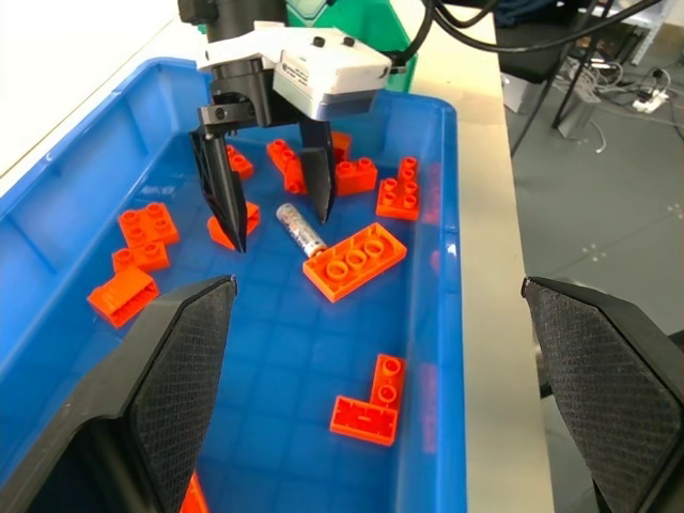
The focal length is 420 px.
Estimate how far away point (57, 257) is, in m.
0.233
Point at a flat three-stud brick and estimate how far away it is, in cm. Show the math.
Position in the image: (355, 261)
Edges: (342, 240), (368, 281)
Apparent size = sqrt((368 - 342)^2 + (281 - 240)^2) = 49 px
Actual size ≈ 3.0 cm
Distance = focal length * actual size / apparent size = 420 * 3.0 / 49 = 25.7 cm
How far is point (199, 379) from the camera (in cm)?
7.8
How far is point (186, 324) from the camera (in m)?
0.073
